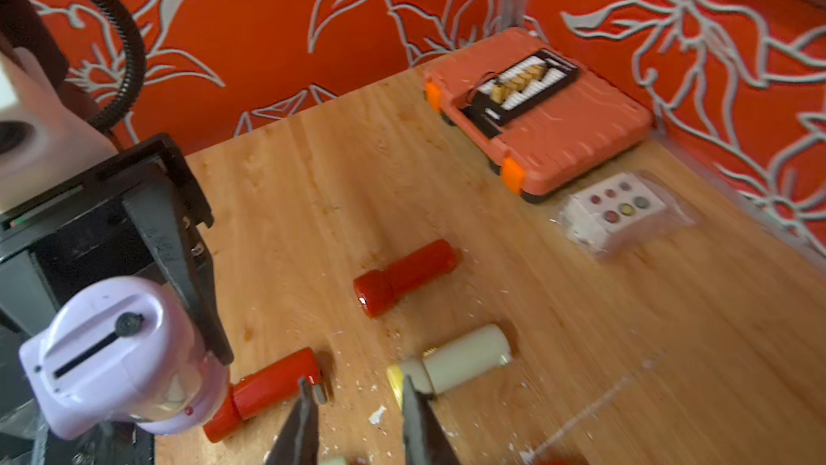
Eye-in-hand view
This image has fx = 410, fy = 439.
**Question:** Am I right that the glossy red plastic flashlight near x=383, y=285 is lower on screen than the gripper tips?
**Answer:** no

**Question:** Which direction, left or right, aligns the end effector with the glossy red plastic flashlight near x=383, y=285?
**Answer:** right

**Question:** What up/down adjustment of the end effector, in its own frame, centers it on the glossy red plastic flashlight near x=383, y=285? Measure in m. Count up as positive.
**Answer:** -0.210

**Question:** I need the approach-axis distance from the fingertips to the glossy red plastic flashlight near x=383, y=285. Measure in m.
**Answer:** 0.298

